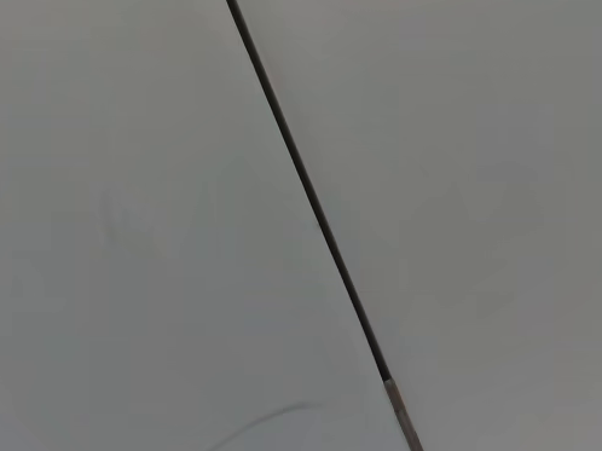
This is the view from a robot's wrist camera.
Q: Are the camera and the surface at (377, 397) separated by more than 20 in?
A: No.
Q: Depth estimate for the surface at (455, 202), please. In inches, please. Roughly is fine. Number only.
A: 11
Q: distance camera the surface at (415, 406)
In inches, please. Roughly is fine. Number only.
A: 11
